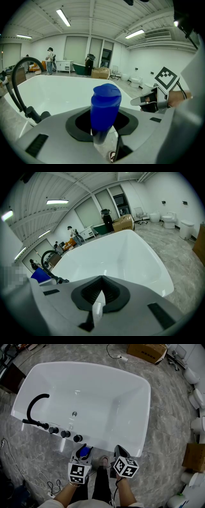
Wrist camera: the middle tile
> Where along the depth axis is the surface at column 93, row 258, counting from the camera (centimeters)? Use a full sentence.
Seen from the camera, the surface at column 93, row 258 lies at a depth of 90.8 centimeters.
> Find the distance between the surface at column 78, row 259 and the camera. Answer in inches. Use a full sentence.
The surface at column 78, row 259 appears at a camera distance of 41.0 inches.
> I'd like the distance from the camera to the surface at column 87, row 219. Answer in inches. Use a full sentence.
Looking through the camera, the surface at column 87, row 219 is about 116.3 inches away.
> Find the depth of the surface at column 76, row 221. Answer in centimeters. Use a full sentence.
The surface at column 76, row 221 lies at roughly 301.9 centimeters from the camera.
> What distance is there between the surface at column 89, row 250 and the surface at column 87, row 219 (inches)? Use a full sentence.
The 3D distance between the surface at column 89, row 250 and the surface at column 87, row 219 comes to 129.9 inches.
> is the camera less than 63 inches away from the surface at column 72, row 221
Nope
